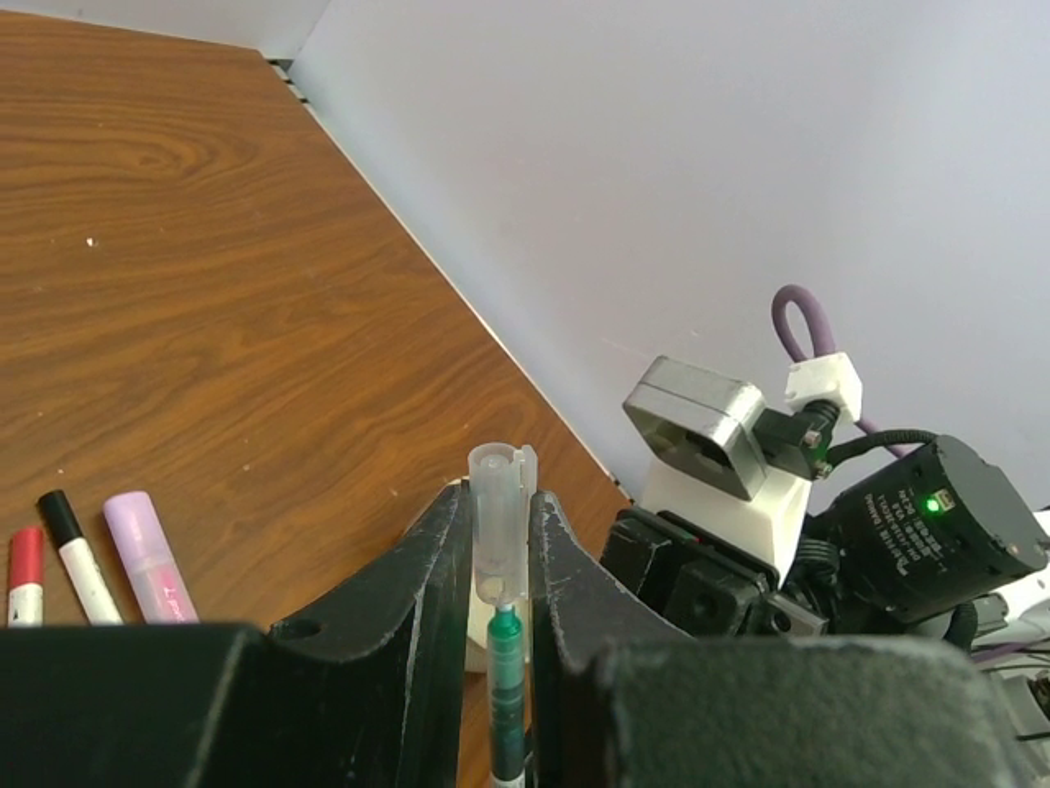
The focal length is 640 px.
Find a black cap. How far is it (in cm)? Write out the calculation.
Location: (53, 504)
Endpoints: (47, 492), (70, 540)
Size in pixels = sqrt((70 - 47)**2 + (540 - 492)**2) = 53 px
Physical size ~ 2.9 cm
Distance from the camera = focal length * physical size / size in pixels = 640 * 2.9 / 53 = 35.0 cm
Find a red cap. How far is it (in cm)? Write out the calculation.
Location: (27, 542)
Endpoints: (25, 584), (27, 528)
Size in pixels = sqrt((27 - 25)**2 + (584 - 528)**2) = 56 px
Physical size ~ 2.8 cm
Distance from the camera = focal length * physical size / size in pixels = 640 * 2.8 / 56 = 32.0 cm
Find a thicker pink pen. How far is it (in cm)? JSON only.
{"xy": [158, 586], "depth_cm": 34.1}
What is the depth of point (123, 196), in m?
0.487
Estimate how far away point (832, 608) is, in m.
0.258
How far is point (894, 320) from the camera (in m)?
0.643
